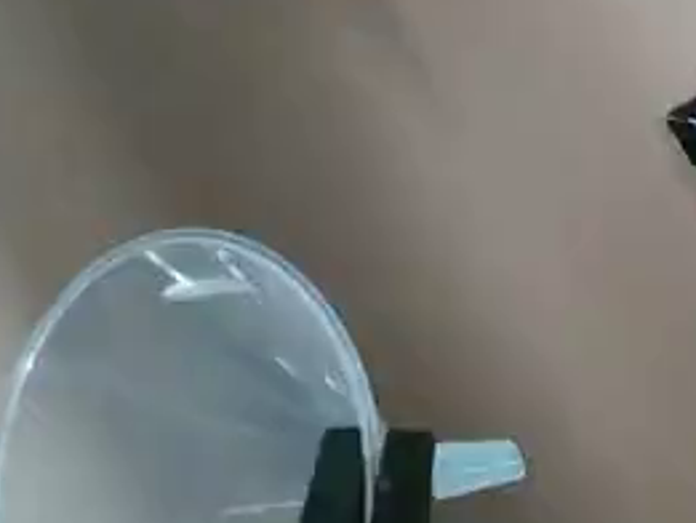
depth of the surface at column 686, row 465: 538 mm
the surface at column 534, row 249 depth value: 494 mm
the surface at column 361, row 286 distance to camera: 472 mm
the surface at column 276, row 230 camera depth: 458 mm
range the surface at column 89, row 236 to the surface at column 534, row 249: 204 mm
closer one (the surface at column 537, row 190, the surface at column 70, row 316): the surface at column 70, row 316
